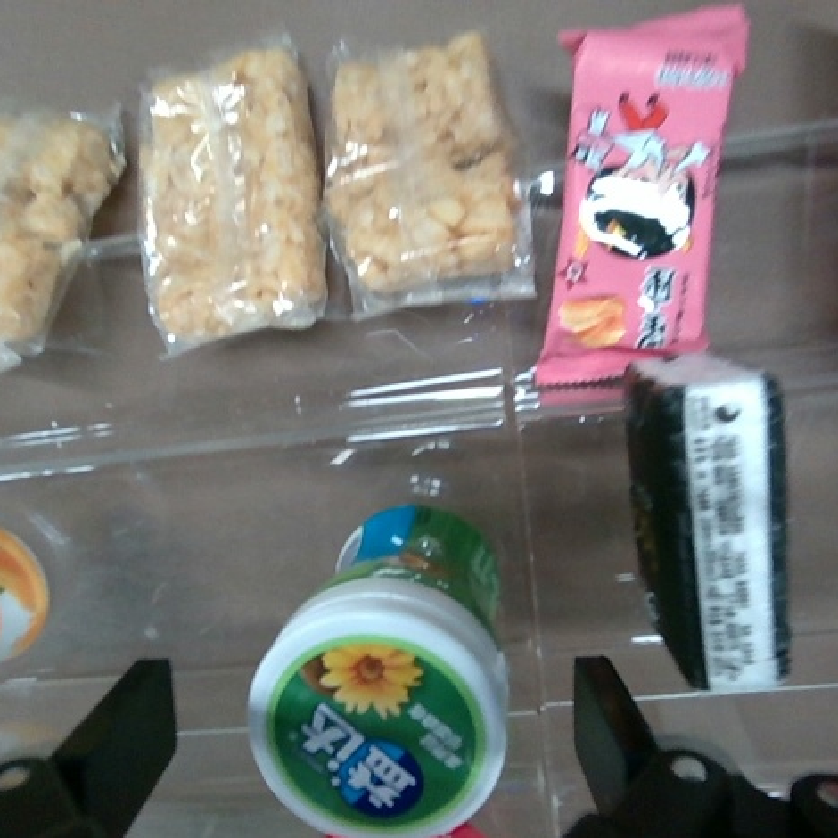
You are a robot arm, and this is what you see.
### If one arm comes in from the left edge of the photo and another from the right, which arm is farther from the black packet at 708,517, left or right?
Left

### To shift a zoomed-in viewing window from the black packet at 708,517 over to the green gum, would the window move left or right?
Left

